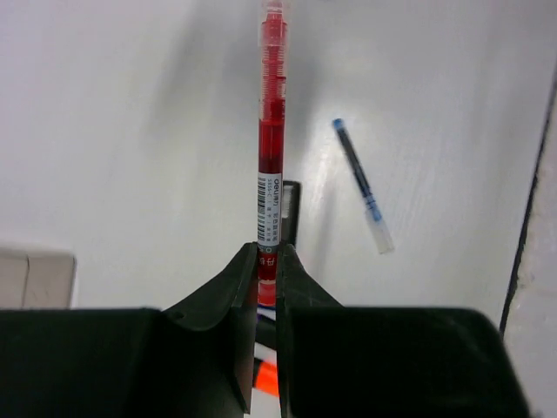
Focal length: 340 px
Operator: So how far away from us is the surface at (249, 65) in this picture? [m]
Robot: 0.374m
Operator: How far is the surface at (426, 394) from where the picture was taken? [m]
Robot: 0.029m
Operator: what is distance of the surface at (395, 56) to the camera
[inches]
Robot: 13.8in
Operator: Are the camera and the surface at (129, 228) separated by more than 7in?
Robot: yes
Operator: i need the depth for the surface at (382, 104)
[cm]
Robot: 34.7cm
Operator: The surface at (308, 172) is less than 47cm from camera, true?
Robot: yes
